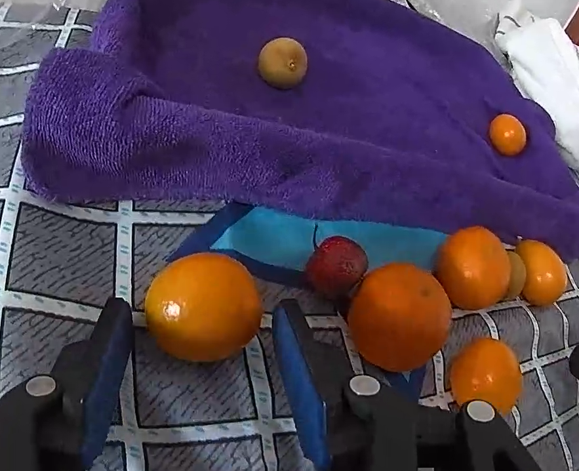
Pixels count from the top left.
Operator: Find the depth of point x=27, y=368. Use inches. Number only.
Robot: 3.7
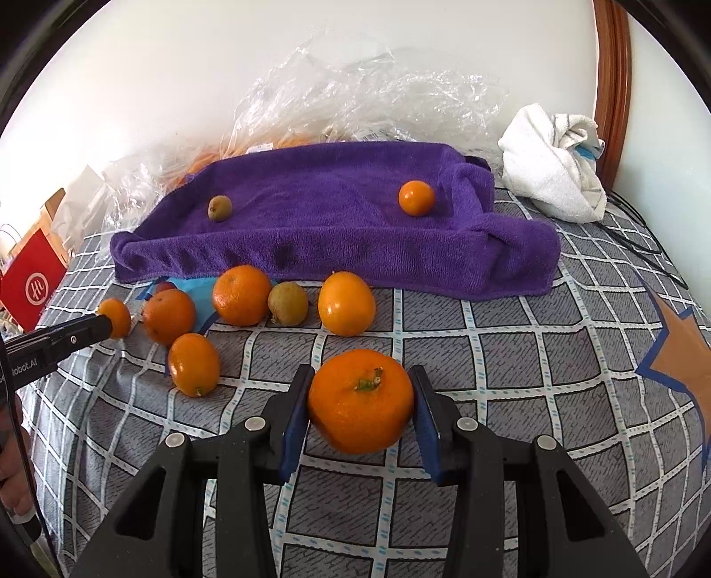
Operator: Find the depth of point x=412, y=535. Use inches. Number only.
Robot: 3.1
